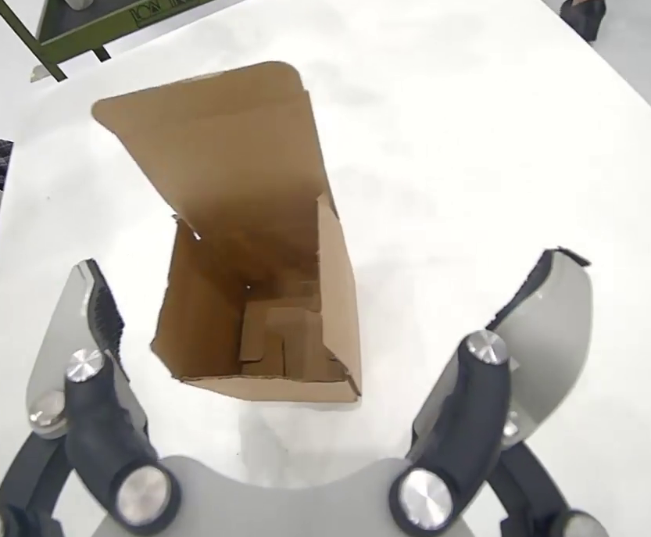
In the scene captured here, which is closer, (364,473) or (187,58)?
(364,473)

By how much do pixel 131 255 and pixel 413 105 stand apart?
282 millimetres

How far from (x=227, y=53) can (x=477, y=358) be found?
0.44m

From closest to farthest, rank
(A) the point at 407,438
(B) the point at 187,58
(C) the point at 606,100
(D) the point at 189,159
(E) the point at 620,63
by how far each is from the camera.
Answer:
(D) the point at 189,159 < (A) the point at 407,438 < (C) the point at 606,100 < (B) the point at 187,58 < (E) the point at 620,63

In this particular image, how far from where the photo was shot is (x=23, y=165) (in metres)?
0.39

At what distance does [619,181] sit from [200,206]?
11.39 inches

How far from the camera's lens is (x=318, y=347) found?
255 millimetres

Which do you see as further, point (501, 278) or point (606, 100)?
point (606, 100)

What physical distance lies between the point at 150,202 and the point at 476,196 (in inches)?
11.10

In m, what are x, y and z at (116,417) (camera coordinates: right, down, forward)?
(-0.040, 0.029, 0.070)

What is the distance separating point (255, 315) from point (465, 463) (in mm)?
216

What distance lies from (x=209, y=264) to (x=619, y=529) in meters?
0.26

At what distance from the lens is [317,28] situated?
0.39 meters

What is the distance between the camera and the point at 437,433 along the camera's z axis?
0.07 metres

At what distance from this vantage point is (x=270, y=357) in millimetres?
256

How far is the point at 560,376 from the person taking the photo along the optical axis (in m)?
0.08

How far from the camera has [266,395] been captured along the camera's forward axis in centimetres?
22.7

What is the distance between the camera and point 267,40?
39.4 centimetres

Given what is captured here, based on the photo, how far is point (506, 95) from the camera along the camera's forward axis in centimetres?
31.3

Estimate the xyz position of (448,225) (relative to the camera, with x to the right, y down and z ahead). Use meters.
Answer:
(0.088, -0.030, 0.276)

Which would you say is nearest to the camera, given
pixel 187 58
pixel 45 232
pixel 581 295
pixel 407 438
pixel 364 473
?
pixel 364 473

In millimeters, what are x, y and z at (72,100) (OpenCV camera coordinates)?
(-316, -206, 420)

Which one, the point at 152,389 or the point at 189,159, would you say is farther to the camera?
the point at 152,389
